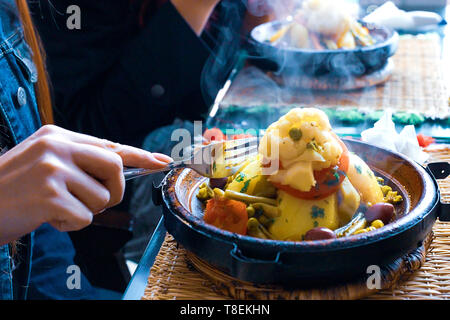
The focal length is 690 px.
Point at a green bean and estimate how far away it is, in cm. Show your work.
Pixel: (248, 198)
Endpoints: (225, 193), (276, 203)
Size in the image = √((276 - 225)² + (203 - 193)²) = 52 px
Real size ≈ 4.7 cm
Depth = focal length × real size / size in the image = 690 × 4.7 / 52 = 62.4 cm
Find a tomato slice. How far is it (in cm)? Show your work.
Pixel: (323, 179)
Endpoints: (296, 197), (349, 161)
Size in the image = √((349 - 296)² + (197 - 161)²) = 64 px
Real size ≈ 5.6 cm
Depth = focal length × real size / size in the image = 690 × 5.6 / 64 = 60.4 cm
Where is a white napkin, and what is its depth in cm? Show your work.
Pixel: (395, 138)
Endpoints: (370, 128), (427, 154)
Size in the image = √((427 - 370)² + (154 - 128)²) = 63 px
Real size ≈ 7.1 cm
Depth = focal length × real size / size in the image = 690 × 7.1 / 63 = 77.8 cm
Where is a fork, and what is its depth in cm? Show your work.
Pixel: (208, 159)
Endpoints: (125, 176), (257, 149)
Size in the image = √((257 - 125)² + (176 - 149)²) = 135 px
Real size ≈ 12.8 cm
Depth = focal length × real size / size in the image = 690 × 12.8 / 135 = 65.4 cm
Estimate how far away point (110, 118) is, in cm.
95.5
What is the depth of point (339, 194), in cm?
62.0
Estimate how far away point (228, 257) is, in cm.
56.3
